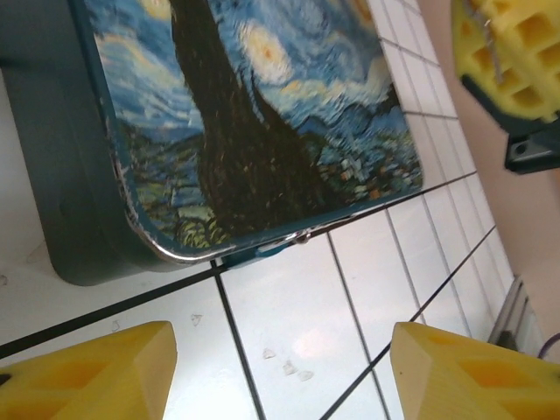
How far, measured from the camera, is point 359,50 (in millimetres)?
175

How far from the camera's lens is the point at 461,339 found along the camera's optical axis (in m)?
0.078

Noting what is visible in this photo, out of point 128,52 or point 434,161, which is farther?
point 434,161

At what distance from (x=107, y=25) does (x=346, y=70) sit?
10.9 cm

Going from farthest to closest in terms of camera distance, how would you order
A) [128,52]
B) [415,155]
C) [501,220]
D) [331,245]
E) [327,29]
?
[501,220] > [331,245] > [415,155] > [327,29] > [128,52]

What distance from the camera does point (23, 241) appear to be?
117 millimetres

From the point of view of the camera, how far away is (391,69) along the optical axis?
431 millimetres

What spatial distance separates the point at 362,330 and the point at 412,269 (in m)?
0.108

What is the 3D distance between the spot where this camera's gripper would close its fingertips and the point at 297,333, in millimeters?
110

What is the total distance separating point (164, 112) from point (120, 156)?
1.7 centimetres

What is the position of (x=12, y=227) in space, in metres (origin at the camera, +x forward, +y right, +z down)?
(0.116, -0.090, 0.005)

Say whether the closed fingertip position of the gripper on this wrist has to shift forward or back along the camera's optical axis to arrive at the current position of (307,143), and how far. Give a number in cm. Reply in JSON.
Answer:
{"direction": "forward", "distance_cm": 2.7}

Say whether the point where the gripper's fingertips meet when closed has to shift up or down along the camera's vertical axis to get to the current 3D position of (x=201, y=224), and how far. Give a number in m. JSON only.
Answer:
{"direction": "up", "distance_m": 0.031}

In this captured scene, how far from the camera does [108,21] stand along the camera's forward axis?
7.7 centimetres

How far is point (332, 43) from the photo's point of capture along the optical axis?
15.5 cm

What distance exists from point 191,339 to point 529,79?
173mm

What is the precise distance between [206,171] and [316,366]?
15.6 cm

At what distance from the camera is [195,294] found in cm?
15.8

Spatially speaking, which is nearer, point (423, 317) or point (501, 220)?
point (423, 317)

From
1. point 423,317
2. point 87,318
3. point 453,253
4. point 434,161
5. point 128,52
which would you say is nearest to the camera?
point 128,52

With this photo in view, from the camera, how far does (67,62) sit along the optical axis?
7.7 cm

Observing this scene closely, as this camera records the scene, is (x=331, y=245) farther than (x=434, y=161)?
No

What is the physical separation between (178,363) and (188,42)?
122 millimetres

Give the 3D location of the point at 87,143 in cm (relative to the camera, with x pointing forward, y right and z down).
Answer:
(7.6, -4.2, -1.5)

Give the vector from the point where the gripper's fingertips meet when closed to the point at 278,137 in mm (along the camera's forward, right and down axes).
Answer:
(17, -1, -58)

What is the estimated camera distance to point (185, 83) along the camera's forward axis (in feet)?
0.292

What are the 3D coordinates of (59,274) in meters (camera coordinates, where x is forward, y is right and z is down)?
(0.121, -0.077, 0.022)
